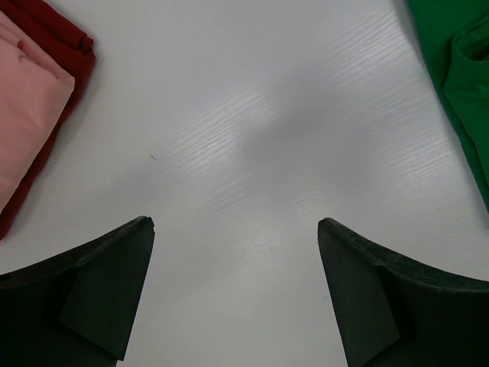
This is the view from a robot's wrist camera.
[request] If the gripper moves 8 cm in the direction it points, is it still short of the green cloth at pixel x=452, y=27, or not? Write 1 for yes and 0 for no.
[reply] 1
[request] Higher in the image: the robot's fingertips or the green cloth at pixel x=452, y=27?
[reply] the green cloth at pixel x=452, y=27
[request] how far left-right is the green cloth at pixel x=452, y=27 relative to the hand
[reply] 0.166 m right
